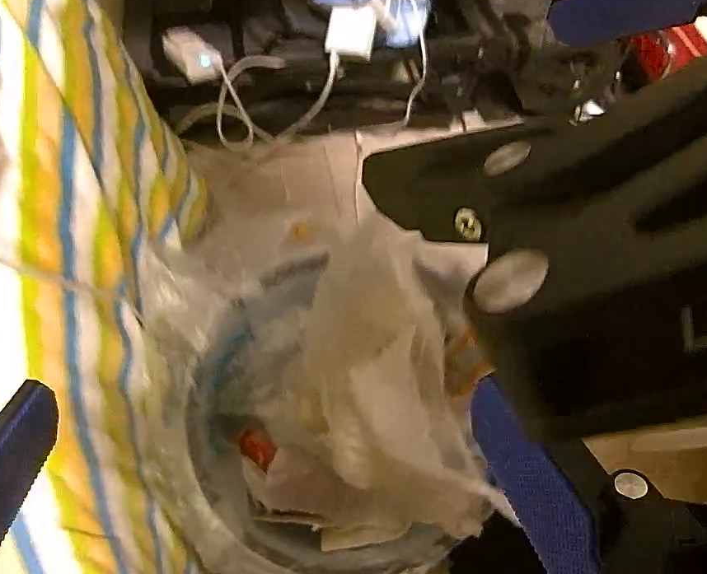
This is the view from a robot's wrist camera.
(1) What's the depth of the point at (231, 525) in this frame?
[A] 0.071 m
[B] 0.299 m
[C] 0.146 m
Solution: B
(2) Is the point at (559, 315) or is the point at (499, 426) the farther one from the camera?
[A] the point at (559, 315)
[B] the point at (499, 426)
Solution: B
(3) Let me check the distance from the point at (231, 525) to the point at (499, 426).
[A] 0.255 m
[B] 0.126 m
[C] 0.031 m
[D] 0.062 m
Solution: A
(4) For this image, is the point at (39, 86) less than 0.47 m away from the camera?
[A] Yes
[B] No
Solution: A
